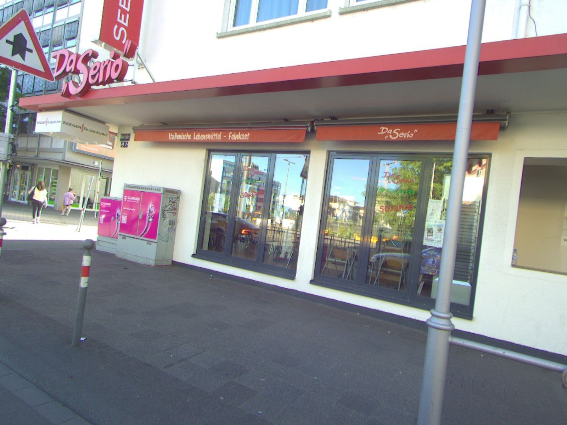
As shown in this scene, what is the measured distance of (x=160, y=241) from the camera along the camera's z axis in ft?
25.9

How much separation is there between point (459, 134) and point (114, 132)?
1097cm

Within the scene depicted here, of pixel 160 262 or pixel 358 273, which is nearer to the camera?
pixel 358 273

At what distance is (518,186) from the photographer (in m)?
4.88

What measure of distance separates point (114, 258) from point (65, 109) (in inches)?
148

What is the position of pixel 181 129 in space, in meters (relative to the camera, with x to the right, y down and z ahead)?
(-2.25, -1.76, 7.83)

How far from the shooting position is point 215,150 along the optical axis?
7.95 metres

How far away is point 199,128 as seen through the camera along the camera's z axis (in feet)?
24.9

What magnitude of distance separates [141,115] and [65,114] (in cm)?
211

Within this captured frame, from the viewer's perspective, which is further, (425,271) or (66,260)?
(66,260)

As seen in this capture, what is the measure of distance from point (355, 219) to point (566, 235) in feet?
12.4

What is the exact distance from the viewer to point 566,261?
239 inches

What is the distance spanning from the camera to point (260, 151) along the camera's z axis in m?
7.24

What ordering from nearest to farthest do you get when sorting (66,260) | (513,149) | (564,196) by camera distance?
(513,149)
(564,196)
(66,260)

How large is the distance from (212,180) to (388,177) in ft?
13.6

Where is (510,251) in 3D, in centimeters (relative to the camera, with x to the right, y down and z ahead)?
(322, 54, 484)

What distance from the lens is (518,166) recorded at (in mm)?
4897

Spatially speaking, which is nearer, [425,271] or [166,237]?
[425,271]

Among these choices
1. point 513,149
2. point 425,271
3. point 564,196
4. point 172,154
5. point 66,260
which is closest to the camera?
point 513,149

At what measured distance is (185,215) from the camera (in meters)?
8.18

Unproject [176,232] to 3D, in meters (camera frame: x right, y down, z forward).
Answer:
(-2.50, 0.46, 8.28)

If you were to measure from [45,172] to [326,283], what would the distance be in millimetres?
27520

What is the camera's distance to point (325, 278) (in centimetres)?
636
